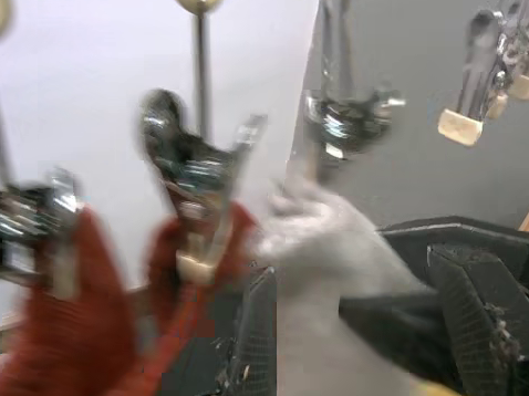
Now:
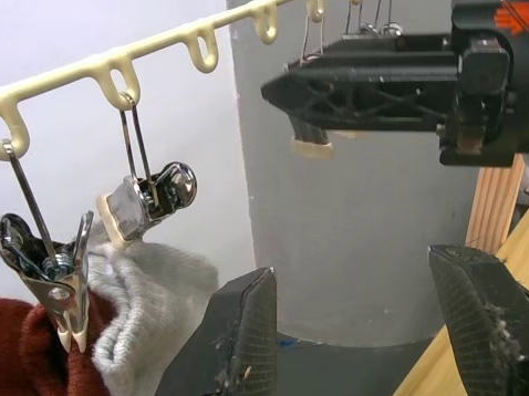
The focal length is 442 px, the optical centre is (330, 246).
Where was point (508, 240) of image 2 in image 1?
out of view
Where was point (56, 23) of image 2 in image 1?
out of view
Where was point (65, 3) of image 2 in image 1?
out of view
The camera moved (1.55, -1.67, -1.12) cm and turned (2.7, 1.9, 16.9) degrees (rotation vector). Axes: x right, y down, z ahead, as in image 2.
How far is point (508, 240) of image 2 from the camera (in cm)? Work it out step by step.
Match in image 1: out of view, so can't triangulate
Depth by eye ≈ 48.3 cm
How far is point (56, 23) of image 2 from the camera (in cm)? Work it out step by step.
Match in image 1: out of view, so can't triangulate
Depth by eye ≈ 57.4 cm
